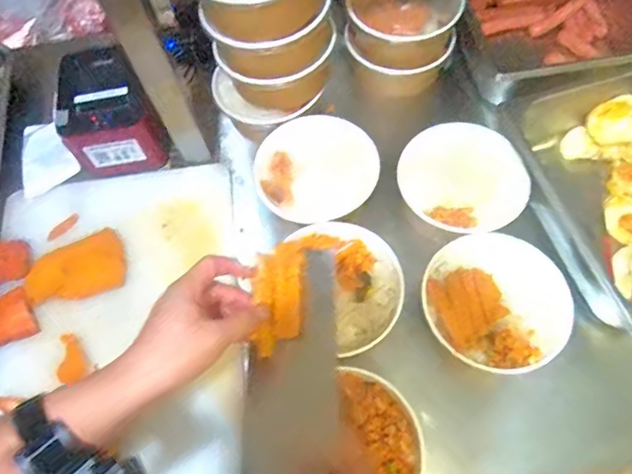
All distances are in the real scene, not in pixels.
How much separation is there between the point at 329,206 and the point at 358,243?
0.221ft

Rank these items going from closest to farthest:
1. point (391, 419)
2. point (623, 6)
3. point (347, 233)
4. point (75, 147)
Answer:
point (391, 419) → point (347, 233) → point (75, 147) → point (623, 6)

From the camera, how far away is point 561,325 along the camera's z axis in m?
0.524

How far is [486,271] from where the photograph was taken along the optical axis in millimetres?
561

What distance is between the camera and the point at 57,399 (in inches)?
13.74

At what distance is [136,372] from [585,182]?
622 mm

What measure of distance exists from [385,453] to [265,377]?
0.146 meters

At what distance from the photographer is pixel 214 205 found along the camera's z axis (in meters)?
0.667

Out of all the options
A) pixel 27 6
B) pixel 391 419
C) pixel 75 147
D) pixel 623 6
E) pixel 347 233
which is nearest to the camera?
pixel 391 419

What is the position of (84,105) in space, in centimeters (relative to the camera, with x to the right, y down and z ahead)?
(-31.1, -17.8, 65.2)

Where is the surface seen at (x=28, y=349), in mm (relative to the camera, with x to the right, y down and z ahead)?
(-352, 138, 592)

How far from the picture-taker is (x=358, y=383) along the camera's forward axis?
510mm

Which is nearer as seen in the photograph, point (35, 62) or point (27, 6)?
point (35, 62)

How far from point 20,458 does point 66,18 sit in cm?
150.8

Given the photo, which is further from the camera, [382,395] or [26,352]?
[26,352]

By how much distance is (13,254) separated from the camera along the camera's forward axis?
653mm

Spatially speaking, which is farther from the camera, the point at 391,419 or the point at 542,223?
the point at 542,223

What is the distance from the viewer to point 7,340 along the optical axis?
0.593 meters

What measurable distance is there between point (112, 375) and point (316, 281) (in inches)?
7.44

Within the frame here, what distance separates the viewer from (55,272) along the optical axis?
0.627 m

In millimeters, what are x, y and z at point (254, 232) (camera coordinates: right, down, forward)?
(-86, -7, 679)

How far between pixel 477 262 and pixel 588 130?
11.04 inches

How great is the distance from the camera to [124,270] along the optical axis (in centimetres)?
63.1
